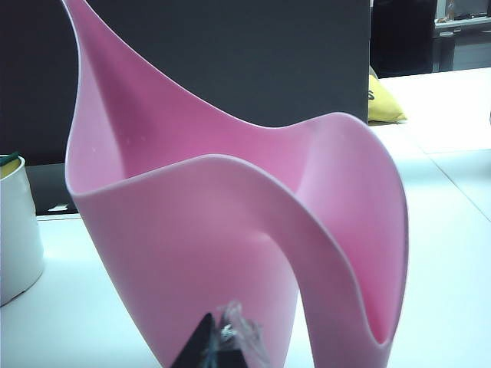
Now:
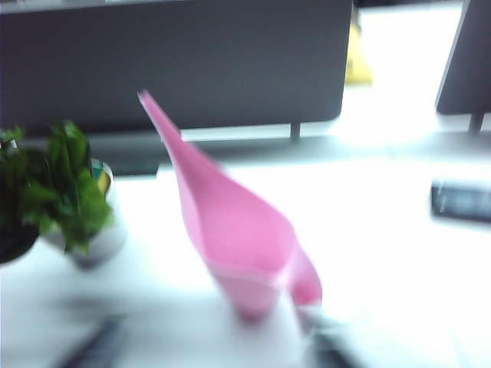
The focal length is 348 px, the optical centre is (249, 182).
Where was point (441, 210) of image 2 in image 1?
out of view
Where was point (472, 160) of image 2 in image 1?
out of view
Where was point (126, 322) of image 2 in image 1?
out of view
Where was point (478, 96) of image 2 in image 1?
out of view
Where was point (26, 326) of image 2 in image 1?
out of view
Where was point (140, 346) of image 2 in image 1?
out of view
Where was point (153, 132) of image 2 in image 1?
hidden
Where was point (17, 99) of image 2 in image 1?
out of view
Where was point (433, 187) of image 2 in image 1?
out of view
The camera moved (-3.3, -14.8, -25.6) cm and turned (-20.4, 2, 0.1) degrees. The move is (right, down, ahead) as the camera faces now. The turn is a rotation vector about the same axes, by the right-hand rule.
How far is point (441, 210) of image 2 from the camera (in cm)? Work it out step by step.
In image 1: out of view, so can't triangulate
Estimated depth ≈ 63.0 cm
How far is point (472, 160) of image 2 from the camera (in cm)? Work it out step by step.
In image 1: out of view, so can't triangulate
Estimated depth ≈ 74.0 cm
